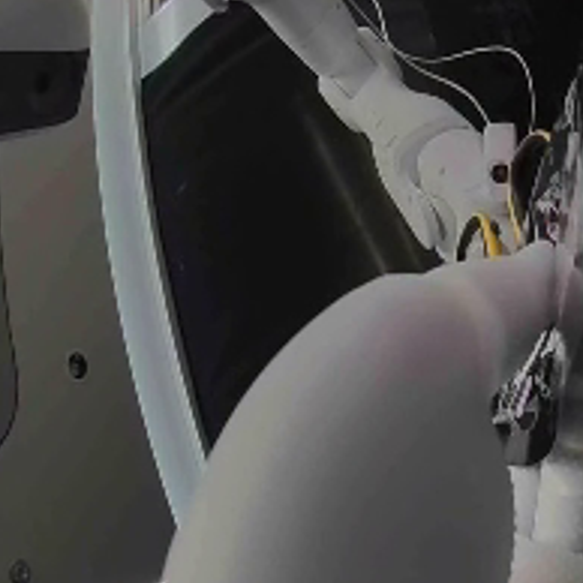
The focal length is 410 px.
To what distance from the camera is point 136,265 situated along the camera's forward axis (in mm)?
1837

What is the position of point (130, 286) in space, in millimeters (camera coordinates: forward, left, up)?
(1778, 702, 25)

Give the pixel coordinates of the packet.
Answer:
[533,395]

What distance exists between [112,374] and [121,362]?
0.192 feet

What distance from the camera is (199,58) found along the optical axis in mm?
1872

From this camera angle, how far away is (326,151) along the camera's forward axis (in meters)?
1.507

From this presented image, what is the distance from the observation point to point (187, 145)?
6.182ft

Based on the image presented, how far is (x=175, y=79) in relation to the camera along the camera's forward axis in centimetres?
195.9

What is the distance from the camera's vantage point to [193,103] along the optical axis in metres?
1.876

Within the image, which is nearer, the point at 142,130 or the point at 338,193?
the point at 338,193

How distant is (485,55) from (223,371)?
1378 mm

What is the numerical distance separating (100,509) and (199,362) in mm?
639

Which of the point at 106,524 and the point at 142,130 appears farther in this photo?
the point at 142,130

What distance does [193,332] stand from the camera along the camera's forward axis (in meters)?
1.818

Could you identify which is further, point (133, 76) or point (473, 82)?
point (133, 76)

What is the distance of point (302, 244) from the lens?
153.5 cm

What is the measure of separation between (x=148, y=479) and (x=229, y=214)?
88.2 centimetres

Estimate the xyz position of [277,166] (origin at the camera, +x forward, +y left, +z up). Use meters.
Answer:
(1.611, 0.065, 0.387)
